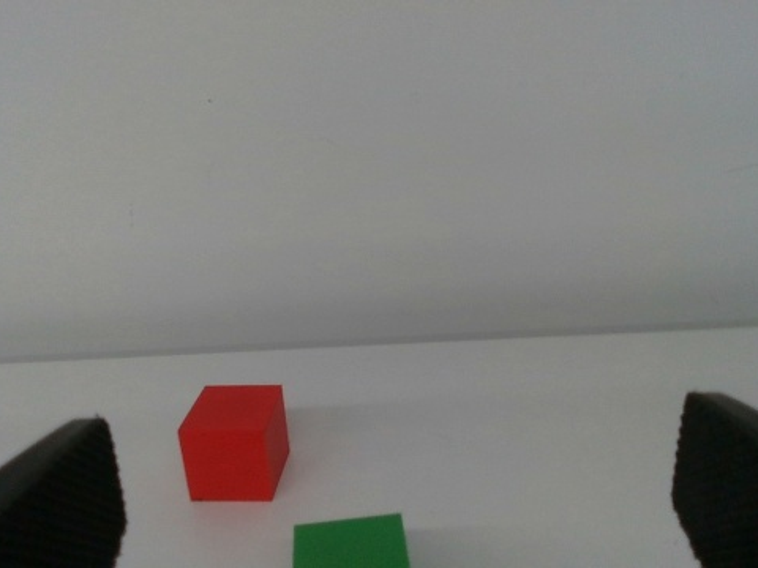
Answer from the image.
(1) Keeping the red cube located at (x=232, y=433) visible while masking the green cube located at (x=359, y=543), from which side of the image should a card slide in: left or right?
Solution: right
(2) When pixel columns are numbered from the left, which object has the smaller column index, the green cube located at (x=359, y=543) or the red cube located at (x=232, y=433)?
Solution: the red cube
